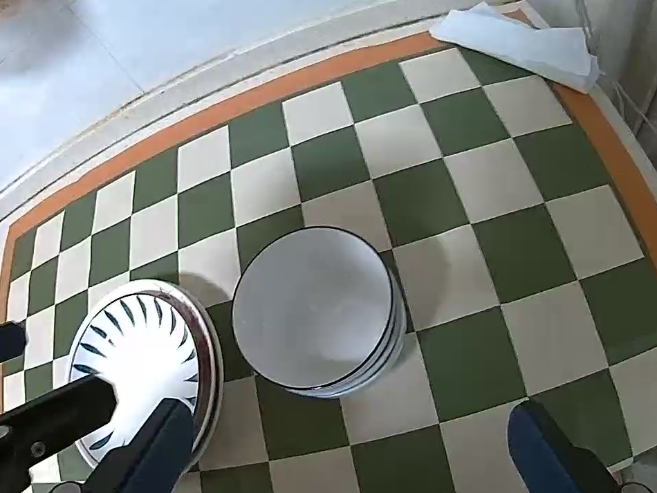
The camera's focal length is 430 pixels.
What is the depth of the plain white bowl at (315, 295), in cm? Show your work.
Actual span ≈ 10.3 cm
Opposite edges: (278, 238), (348, 378)
Span in pixels = √((348 − 278)² + (378 − 238)²) = 157 px
Distance = focal length × actual span / span in pixels = 430 × 10.3 / 157 = 28.2 cm
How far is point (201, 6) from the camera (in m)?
0.39
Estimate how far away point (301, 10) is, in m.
0.43
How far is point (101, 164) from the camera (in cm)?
53.1
